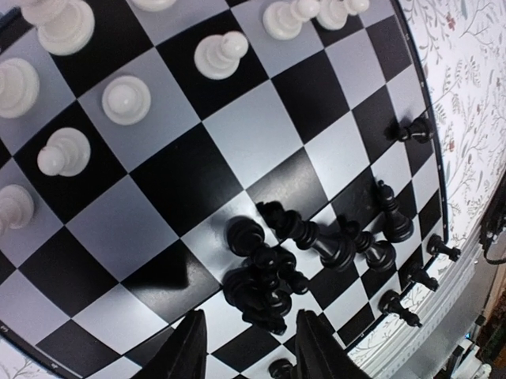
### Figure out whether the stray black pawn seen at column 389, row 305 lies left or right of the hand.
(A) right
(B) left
A

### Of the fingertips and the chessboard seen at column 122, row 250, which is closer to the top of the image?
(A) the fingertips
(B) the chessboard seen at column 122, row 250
B

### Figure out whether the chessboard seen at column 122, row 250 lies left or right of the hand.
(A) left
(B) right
A

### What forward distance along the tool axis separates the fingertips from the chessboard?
0.010 meters

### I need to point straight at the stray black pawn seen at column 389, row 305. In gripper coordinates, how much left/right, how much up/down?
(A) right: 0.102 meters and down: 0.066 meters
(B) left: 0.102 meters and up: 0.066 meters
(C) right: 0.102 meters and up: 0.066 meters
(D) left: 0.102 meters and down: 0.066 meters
A

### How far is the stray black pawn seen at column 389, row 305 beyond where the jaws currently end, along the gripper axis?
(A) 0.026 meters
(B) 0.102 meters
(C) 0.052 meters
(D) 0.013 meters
C

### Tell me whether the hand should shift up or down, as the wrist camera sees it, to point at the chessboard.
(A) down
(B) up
B

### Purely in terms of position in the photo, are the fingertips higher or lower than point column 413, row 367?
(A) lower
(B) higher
B

